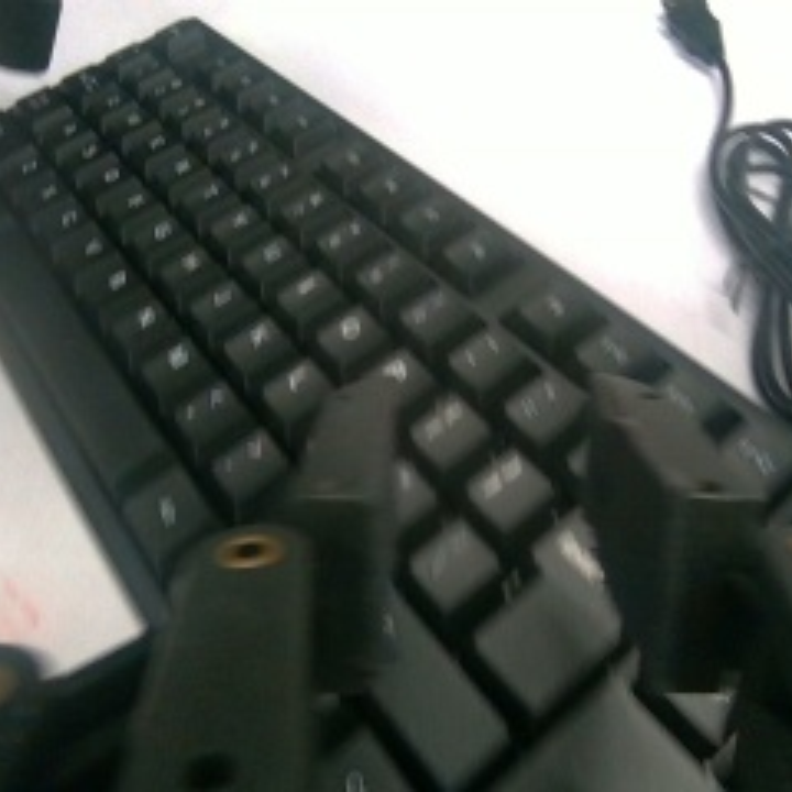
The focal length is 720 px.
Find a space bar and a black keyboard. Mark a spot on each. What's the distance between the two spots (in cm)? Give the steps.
Space bar: pixel (110, 424), depth ≈ 17.1 cm
Black keyboard: pixel (216, 262), depth ≈ 19.8 cm
Offset in the image plane ≈ 4.7 cm
Depth offset = 19.8 - 17.1 = 2.7 cm
Total distance = √(offset in the image plane² + depth offset²) = √(4.7² + 2.7²) = 5.4 cm
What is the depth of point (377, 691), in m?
0.126
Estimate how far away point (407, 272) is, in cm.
18.5
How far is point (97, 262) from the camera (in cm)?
20.4
